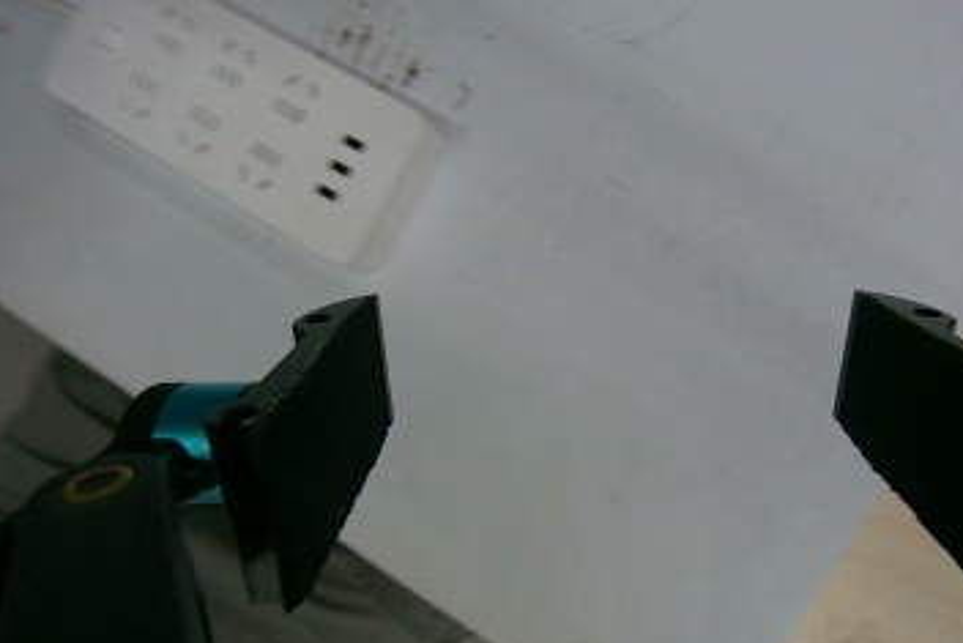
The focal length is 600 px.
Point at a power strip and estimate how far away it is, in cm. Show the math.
Position in the image: (233, 129)
Edges: (200, 185), (280, 36)
Apparent span = sqrt((280 - 200)^2 + (185 - 36)^2) = 169 px
True span ≈ 8.8 cm
Depth = focal length * true span / apparent span = 600 * 8.8 / 169 = 31.2 cm
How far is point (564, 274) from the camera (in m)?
0.306
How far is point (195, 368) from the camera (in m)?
0.339
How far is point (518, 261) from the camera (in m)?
0.311
